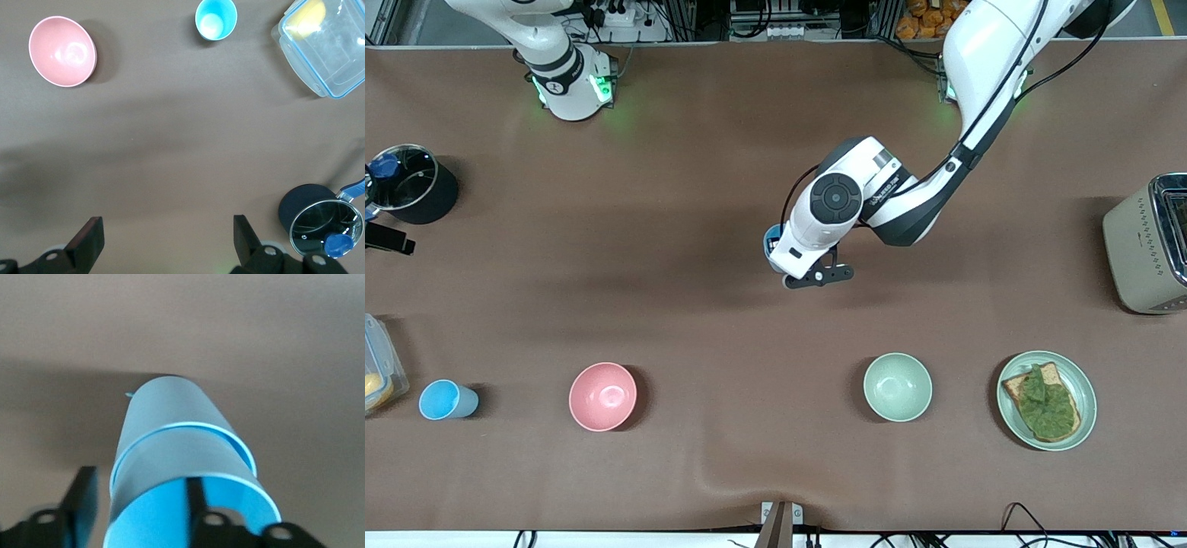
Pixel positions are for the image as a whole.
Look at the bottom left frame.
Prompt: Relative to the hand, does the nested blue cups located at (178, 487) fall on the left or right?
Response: right

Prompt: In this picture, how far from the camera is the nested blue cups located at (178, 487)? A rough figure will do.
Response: approx. 15 cm

